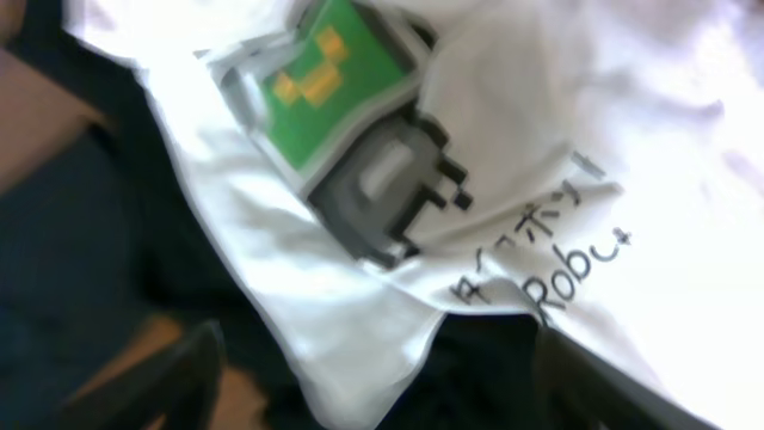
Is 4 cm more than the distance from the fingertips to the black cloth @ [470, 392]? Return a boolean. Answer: False
